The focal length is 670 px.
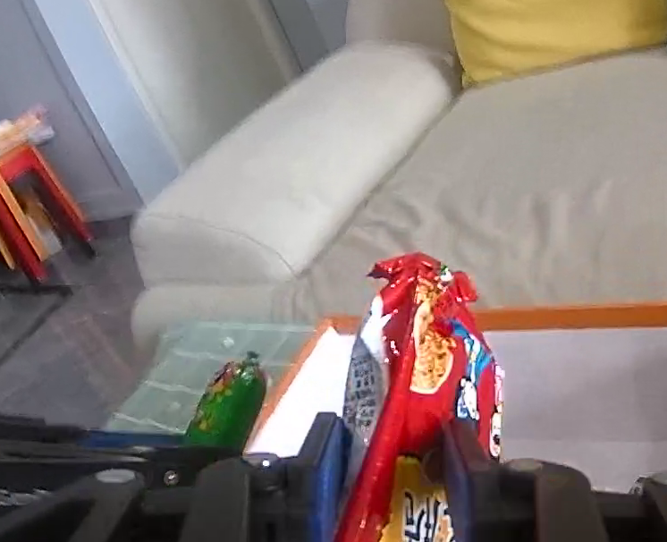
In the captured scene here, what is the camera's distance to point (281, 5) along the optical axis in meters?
2.852

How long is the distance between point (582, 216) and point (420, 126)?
18.85 inches

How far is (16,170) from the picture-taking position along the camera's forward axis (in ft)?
7.522

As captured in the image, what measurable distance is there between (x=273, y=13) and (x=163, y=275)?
2277 mm

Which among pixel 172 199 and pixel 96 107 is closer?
pixel 172 199

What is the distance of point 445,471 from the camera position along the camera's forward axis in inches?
4.85

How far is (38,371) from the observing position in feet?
6.506

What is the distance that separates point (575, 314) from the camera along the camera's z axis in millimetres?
346

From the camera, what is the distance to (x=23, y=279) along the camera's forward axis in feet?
8.632

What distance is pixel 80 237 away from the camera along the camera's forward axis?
2508 mm

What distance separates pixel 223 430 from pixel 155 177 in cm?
231.0

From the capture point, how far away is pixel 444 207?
28.98 inches

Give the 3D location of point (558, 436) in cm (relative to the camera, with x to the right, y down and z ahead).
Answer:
(14.6, 10.9, 41.3)

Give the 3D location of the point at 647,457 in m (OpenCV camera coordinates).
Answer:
(0.192, 0.116, 0.369)

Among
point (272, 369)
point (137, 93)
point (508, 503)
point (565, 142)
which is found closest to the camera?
point (508, 503)

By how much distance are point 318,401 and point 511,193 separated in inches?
14.66

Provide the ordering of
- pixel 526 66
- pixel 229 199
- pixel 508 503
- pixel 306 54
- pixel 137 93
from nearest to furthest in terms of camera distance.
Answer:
pixel 508 503
pixel 229 199
pixel 526 66
pixel 137 93
pixel 306 54

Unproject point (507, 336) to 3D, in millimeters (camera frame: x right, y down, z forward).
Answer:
(100, 38, 379)

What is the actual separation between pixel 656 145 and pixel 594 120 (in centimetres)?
12.0

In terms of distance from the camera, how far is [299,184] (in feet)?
2.916

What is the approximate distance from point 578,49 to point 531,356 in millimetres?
706

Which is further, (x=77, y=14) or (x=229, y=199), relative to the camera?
(x=77, y=14)

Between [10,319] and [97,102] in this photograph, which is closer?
[97,102]
